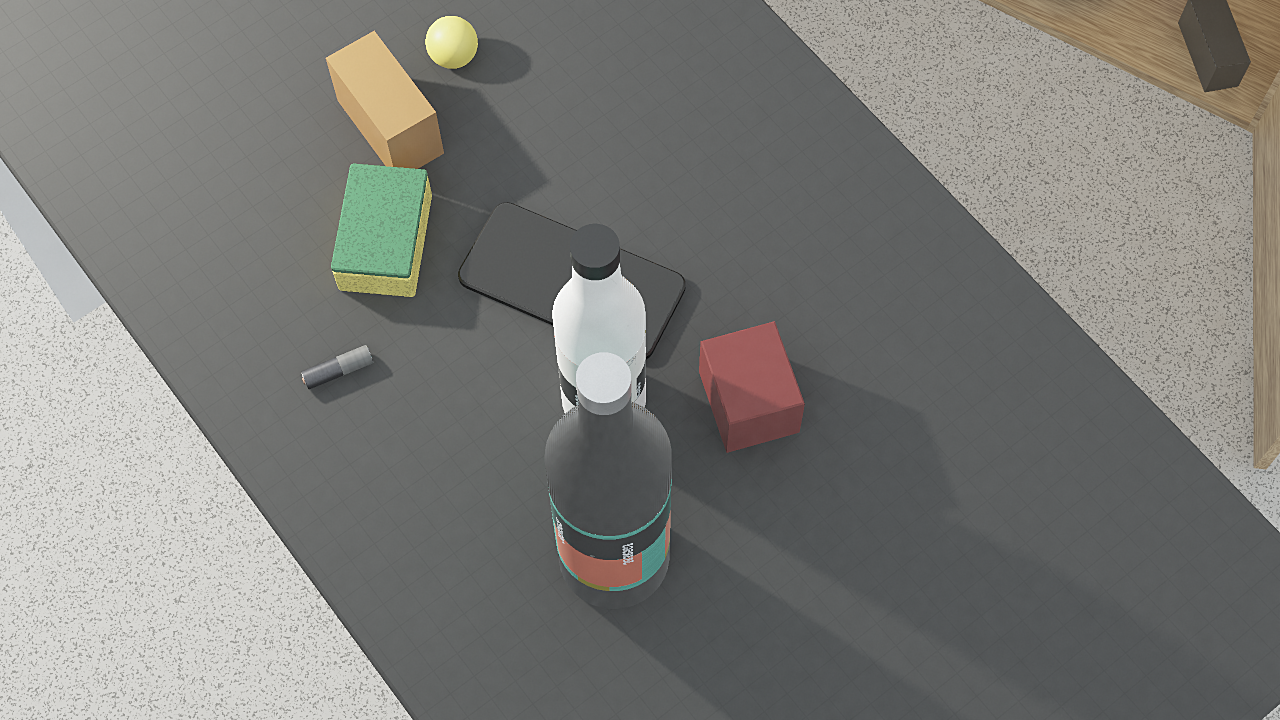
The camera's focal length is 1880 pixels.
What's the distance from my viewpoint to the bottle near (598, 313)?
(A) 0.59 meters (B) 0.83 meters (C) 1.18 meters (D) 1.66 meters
C
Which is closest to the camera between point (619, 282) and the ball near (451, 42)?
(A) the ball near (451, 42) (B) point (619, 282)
B
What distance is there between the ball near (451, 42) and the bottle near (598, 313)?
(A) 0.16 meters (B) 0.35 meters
B
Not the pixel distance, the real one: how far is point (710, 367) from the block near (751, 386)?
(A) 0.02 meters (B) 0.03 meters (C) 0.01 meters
B
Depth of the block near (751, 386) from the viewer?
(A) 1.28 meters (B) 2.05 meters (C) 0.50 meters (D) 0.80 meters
A
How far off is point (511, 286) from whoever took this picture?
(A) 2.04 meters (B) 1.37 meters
B
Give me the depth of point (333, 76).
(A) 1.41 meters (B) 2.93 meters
A
